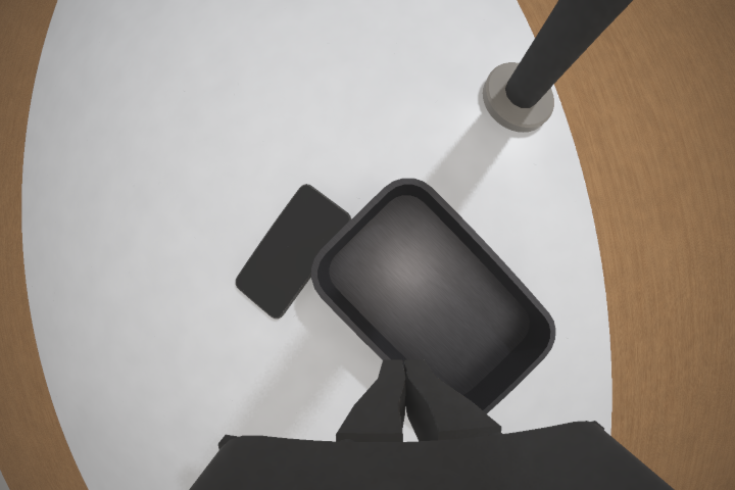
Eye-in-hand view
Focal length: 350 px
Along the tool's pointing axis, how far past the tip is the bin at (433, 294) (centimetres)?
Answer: 24.1
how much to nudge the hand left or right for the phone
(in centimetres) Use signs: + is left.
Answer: 10.9
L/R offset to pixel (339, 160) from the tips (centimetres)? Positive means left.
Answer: 5.5
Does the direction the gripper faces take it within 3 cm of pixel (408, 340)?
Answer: no
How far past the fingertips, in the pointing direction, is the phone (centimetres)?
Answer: 24.5
